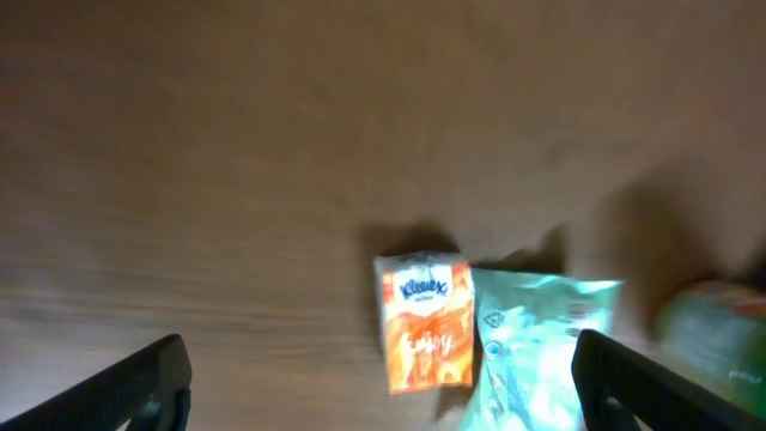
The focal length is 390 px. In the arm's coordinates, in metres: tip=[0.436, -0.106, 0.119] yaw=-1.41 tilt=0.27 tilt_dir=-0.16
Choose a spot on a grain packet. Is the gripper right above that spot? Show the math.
Grain packet: at (424, 279)
Where the gripper would land: (361, 228)
Error right in the picture ≈ 0.033 m
Error up in the picture ≈ -0.023 m
Picture right, in the arm's axes = (cos(yaw), sin(yaw)) = (cos(-1.41), sin(-1.41)) = (0.160, -0.987)
Picture up, in the arm's axes = (-sin(yaw), cos(yaw)) = (0.987, 0.160)
Move = error right · picture right + error up · picture up = 0.033 · (0.160, -0.987) + (-0.023) · (0.987, 0.160) = (-0.017, -0.036) m
Goal = tip + move = (0.436, -0.106) + (-0.017, -0.036) = (0.419, -0.142) m
Length of the move = √((-0.017)² + (-0.036)²) = 0.040 m
Lined up (within 0.02 m)? 0.040 ≥ 0.02, so no
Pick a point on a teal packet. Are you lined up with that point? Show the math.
Teal packet: at (535, 307)
Where the gripper would land: (361, 228)
Error right in the picture ≈ 0.097 m
Error up in the picture ≈ -0.040 m
Picture right, in the arm's axes = (cos(yaw), sin(yaw)) = (cos(-1.41), sin(-1.41)) = (0.160, -0.987)
Picture up, in the arm's axes = (-sin(yaw), cos(yaw)) = (0.987, 0.160)
Move = error right · picture right + error up · picture up = 0.097 · (0.160, -0.987) + (-0.040) · (0.987, 0.160) = (-0.024, -0.102) m
Goal = tip + move = (0.436, -0.106) + (-0.024, -0.102) = (0.412, -0.208) m
Length of the move = √((-0.024)² + (-0.102)²) = 0.105 m
Lined up (within 0.02 m)? 0.105 ≥ 0.02, so no
